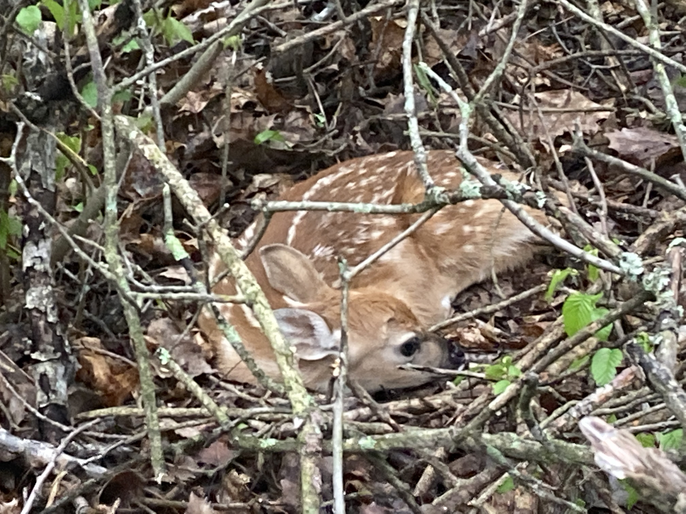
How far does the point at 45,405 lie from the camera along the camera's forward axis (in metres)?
3.03

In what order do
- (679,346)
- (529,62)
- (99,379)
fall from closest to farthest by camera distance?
(679,346) → (99,379) → (529,62)

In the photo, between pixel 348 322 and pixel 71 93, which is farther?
pixel 348 322

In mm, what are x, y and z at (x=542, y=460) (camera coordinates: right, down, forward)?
(510, 521, 2107)

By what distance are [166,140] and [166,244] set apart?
8.81ft

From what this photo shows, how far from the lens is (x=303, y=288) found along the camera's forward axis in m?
4.03

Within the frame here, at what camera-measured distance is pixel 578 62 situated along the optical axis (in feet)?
17.6

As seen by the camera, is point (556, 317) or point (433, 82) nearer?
point (556, 317)

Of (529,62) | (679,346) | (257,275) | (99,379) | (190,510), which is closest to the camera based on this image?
(679,346)

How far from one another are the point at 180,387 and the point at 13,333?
751 mm

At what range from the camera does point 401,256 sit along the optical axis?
181 inches

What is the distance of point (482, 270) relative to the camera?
15.3 ft

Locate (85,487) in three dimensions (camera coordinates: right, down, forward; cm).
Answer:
(-85, 77, 272)

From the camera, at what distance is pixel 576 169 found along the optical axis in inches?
183

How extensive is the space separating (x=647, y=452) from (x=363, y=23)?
446 centimetres

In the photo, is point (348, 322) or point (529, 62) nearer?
point (348, 322)

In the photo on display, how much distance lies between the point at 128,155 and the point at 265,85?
8.01 feet

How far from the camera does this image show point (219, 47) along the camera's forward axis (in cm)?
333

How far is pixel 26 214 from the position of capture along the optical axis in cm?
307

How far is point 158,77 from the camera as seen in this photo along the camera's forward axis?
511cm

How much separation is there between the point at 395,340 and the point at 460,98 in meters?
1.41

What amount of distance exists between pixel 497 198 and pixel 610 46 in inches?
132

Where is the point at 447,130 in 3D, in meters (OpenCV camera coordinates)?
(0.64, -0.78, 5.06)
